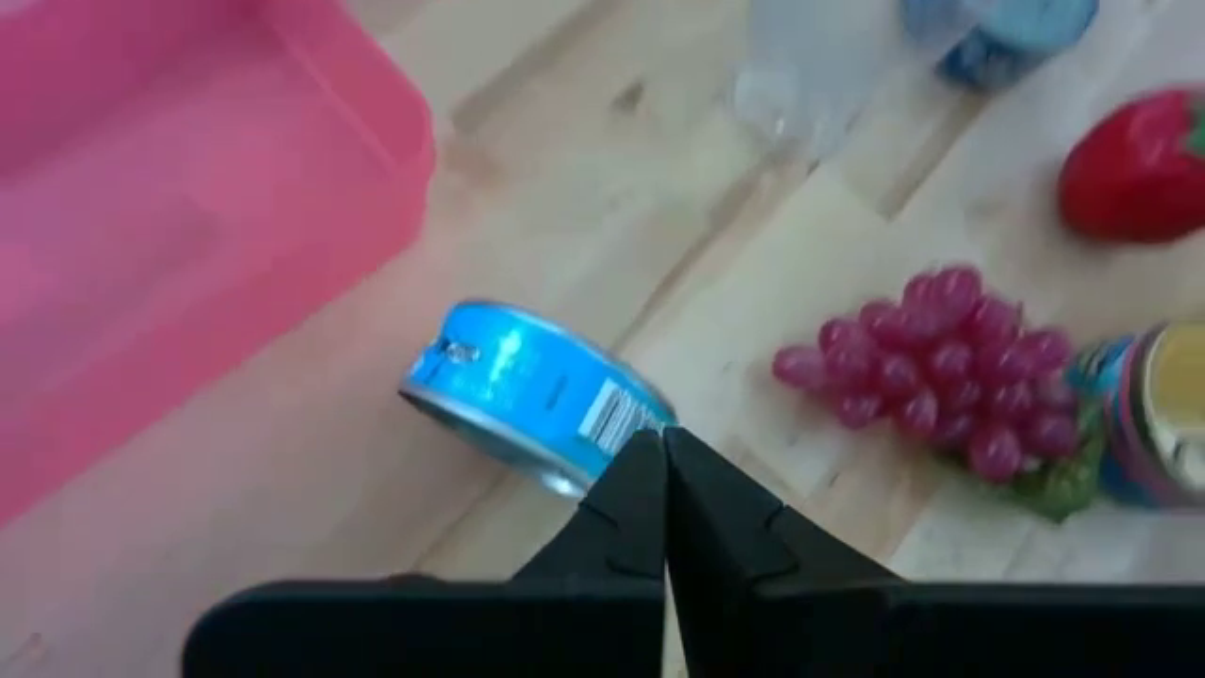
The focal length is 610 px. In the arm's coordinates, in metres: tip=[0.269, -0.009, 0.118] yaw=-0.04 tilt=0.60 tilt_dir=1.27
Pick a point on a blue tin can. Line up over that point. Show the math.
Blue tin can: at (533, 392)
Going straight down, the gripper lands at: (576, 469)
Offset right in the picture ≈ -0.022 m
Offset up in the picture ≈ 0.017 m
Picture right, in the arm's axes = (cos(yaw), sin(yaw)) = (cos(-0.04), sin(-0.04)) = (0.999, -0.040)
Picture up, in the arm's axes = (-sin(yaw), cos(yaw)) = (0.040, 0.999)
Move = offset right × picture right + offset up × picture up = -0.022 × (0.999, -0.040) + 0.017 × (0.040, 0.999) = (-0.021, 0.018) m
Target = tip + move = (0.269, -0.009) + (-0.021, 0.018) = (0.248, 0.009) m
Length of the move = √((-0.021)² + 0.018²) = 0.028 m
Lined up to begin with (within 0.02 m)? 0.028 ≥ 0.02, so no
